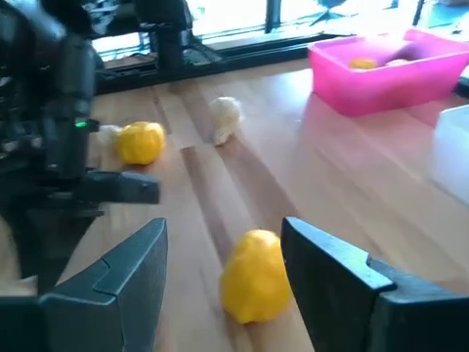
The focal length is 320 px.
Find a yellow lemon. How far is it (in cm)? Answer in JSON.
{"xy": [256, 292], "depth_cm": 20.1}
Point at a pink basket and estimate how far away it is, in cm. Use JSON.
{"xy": [391, 87], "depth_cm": 40.7}
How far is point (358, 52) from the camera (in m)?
0.494
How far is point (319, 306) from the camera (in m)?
0.081
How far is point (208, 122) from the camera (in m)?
0.450
